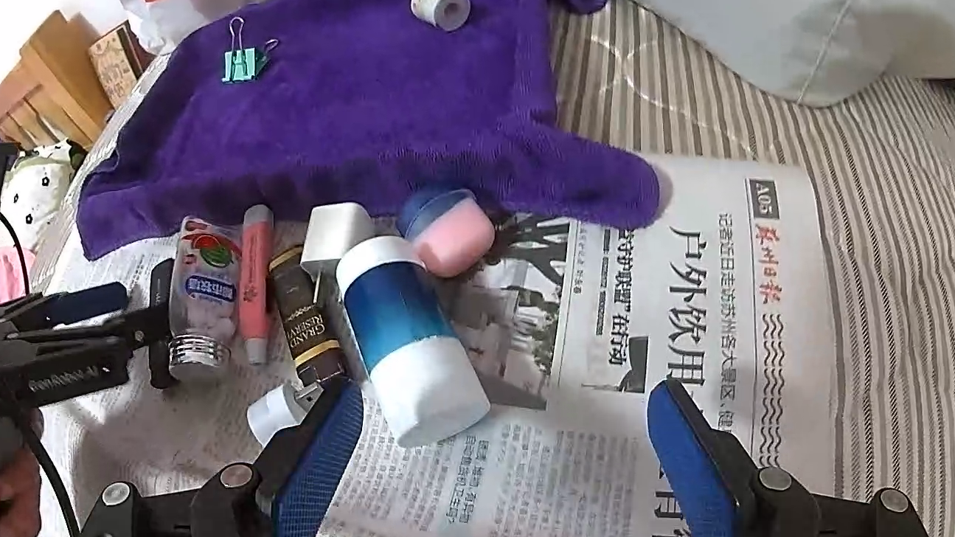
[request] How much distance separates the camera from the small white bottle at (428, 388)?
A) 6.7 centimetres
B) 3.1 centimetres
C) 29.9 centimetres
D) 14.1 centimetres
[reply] D)
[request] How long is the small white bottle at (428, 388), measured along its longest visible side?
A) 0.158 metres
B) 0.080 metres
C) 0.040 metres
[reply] B)
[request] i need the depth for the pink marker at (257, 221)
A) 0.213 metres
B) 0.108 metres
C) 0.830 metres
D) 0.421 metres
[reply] A)
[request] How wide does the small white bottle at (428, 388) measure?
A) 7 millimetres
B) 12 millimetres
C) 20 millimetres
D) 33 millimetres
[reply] D)
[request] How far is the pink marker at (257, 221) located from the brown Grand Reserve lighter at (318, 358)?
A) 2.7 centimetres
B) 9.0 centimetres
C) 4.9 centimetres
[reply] B)
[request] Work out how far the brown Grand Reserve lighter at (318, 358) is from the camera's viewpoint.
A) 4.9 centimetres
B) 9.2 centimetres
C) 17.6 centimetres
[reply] C)
